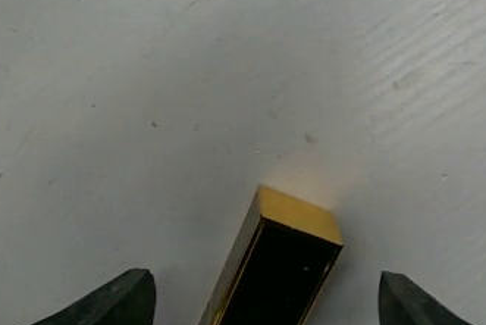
How far away from the fingertips is the black-gold lipstick near [256, 319], in cm?
1.0

